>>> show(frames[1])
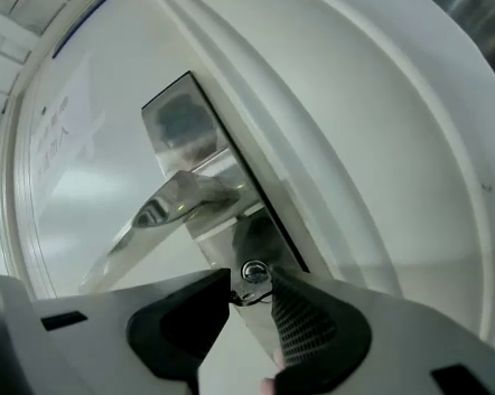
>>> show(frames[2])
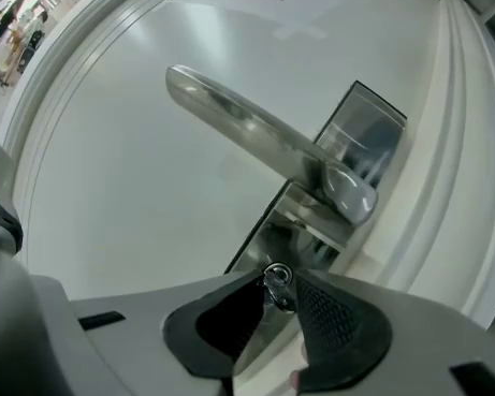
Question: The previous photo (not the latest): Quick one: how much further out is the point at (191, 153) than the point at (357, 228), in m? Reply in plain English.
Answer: Something like 0.051 meters.

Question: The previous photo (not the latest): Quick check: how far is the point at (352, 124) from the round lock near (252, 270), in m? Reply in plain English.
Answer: Roughly 0.124 meters.

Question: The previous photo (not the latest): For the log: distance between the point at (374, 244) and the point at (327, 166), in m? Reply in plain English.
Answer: Somewhere around 0.059 meters.

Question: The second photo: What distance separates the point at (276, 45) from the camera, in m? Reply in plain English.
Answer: I'd say 0.141 meters.

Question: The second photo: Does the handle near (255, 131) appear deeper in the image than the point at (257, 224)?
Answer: No

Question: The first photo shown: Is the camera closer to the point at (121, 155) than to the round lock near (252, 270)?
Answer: No

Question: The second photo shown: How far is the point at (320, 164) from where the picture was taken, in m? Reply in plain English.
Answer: Roughly 0.065 meters.

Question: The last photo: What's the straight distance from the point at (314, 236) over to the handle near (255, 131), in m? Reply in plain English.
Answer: I get 0.090 meters.

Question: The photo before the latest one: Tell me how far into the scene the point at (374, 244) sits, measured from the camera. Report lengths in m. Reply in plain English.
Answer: The depth is 0.091 meters.

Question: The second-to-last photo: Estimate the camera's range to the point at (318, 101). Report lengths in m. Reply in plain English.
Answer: Its depth is about 0.092 meters.

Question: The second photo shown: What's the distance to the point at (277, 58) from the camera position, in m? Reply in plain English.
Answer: Depth: 0.140 meters.

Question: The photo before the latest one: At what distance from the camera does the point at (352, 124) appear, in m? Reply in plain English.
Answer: The point at (352, 124) sits about 0.086 meters away.

